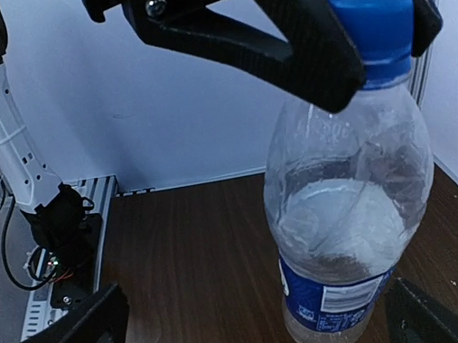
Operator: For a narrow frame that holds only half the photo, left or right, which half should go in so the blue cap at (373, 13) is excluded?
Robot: Left
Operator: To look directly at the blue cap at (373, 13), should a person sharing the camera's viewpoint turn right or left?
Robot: Right
